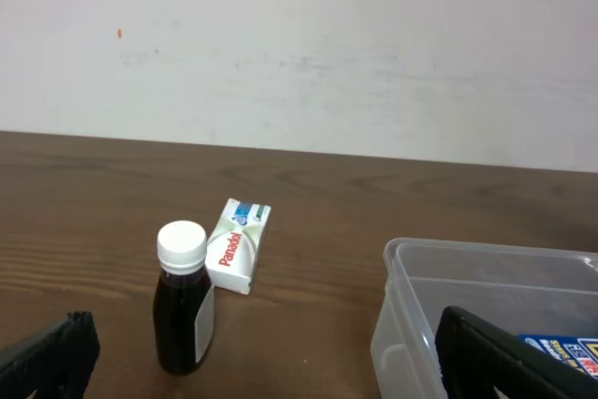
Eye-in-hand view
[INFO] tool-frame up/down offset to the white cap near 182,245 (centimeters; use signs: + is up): -4.5
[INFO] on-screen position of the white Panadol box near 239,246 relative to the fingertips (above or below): above
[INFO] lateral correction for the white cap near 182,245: left
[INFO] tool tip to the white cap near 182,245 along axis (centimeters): 10.8
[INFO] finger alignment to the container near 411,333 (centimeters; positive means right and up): (8.0, -7.1)
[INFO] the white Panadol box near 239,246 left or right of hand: left
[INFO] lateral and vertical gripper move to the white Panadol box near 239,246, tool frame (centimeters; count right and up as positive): (-1.8, -12.0)
